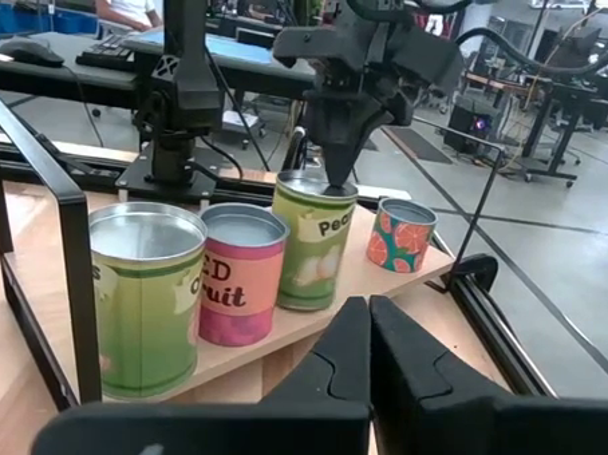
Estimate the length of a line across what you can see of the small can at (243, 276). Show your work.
Actual span ≈ 10.3 cm
Edge pixels: (243, 346), (245, 205)
Span in pixels = sqrt((245 - 243)^2 + (346 - 205)^2) = 141 px
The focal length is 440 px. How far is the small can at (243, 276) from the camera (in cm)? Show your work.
Depth = focal length * actual span / span in pixels = 440 * 10.3 / 141 = 32.1 cm
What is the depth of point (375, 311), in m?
0.095
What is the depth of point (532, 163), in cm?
436.9
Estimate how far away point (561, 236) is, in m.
3.224
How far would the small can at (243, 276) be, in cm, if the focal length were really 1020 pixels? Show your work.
Depth = focal length * actual span / span in pixels = 1020 * 10.3 / 141 = 74.5 cm
